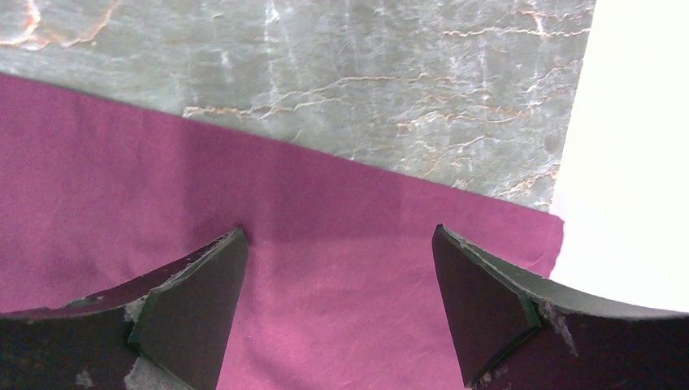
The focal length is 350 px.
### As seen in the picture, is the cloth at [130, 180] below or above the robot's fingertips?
above

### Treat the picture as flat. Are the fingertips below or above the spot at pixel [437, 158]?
below

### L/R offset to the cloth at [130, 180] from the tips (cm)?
left by 7.8cm

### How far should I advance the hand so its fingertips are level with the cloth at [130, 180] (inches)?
around 0.2in

